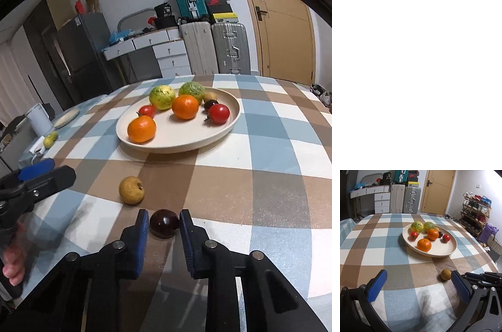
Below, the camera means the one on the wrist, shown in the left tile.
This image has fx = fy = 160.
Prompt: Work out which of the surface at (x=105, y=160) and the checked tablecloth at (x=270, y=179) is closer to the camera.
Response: checked tablecloth at (x=270, y=179)

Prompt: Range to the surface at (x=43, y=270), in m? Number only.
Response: 0.135

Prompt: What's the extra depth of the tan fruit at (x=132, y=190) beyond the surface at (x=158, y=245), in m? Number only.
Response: 0.026

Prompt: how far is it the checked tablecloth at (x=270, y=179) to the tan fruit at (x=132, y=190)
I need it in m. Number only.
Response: 0.166

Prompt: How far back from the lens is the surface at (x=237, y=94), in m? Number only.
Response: 0.333

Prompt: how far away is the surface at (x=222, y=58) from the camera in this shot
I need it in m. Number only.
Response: 1.504

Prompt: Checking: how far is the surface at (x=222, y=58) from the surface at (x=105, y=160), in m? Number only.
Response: 1.981

